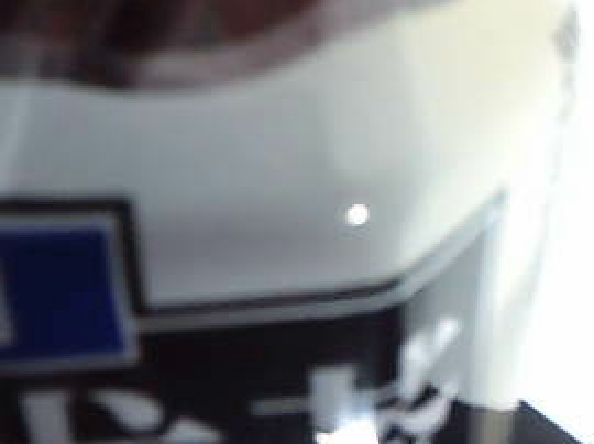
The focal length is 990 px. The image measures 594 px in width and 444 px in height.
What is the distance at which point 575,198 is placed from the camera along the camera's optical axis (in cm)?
81.6

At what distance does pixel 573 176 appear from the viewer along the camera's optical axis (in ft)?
2.630

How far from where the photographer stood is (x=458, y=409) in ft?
0.336

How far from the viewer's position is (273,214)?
5.4cm

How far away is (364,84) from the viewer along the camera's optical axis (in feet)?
0.568

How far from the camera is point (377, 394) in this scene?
6.2 cm

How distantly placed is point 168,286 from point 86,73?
13 millimetres

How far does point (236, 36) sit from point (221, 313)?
0.058 ft

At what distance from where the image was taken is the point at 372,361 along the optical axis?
61mm

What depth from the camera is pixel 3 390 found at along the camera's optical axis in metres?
0.059

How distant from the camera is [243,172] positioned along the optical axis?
5.3cm

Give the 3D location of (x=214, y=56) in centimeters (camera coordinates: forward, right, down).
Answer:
(5.9, -0.5, -1.0)

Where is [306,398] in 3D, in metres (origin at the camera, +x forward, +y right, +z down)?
(0.061, 0.001, 0.011)

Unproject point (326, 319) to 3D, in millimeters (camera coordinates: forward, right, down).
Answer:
(57, 2, 6)
